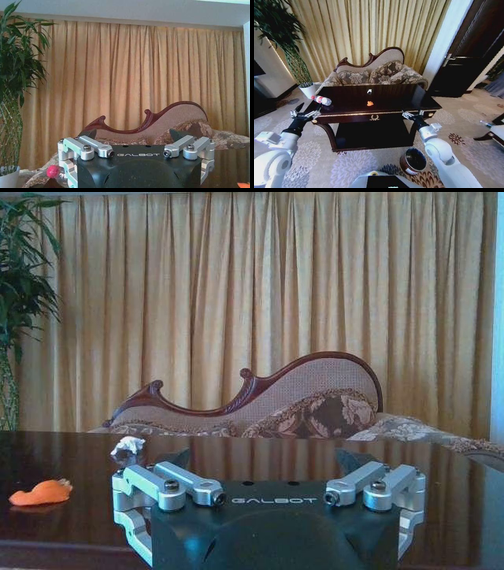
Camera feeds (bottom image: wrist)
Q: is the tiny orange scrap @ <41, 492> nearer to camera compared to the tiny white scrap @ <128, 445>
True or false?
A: true
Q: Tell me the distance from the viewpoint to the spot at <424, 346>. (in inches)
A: 91.5 inches
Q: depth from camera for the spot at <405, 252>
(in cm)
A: 232.1 centimetres
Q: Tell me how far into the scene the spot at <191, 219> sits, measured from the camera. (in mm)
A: 2397 millimetres
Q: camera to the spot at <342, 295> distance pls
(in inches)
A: 93.4 inches
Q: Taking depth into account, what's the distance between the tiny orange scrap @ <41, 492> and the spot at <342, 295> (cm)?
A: 237.6 centimetres
